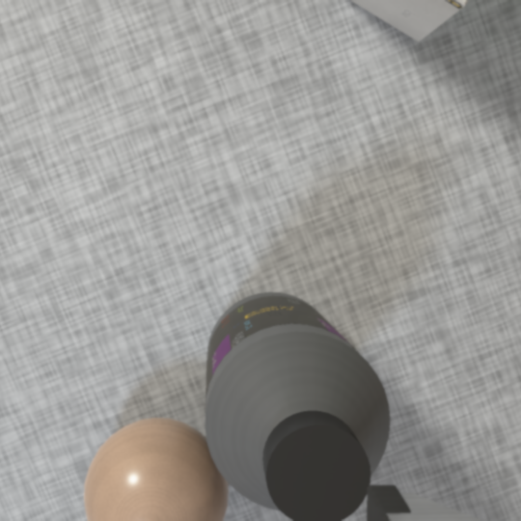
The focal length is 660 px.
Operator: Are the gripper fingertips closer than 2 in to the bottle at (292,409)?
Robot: No
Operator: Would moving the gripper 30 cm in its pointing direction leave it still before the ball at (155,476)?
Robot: No
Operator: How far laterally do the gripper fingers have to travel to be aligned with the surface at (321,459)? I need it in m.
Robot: 0.041 m right, roughly.
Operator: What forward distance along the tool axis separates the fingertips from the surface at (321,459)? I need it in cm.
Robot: About 7.9 cm.
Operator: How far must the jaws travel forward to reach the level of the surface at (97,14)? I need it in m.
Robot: 0.230 m more.
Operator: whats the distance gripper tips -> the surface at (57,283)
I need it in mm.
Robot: roughly 238 mm
